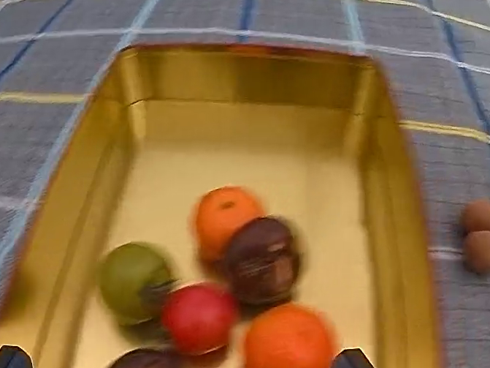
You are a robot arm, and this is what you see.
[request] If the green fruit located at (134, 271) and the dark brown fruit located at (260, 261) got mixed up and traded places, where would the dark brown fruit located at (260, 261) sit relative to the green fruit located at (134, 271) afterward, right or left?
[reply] left
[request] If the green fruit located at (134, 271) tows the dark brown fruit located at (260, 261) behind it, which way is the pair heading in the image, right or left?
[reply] left
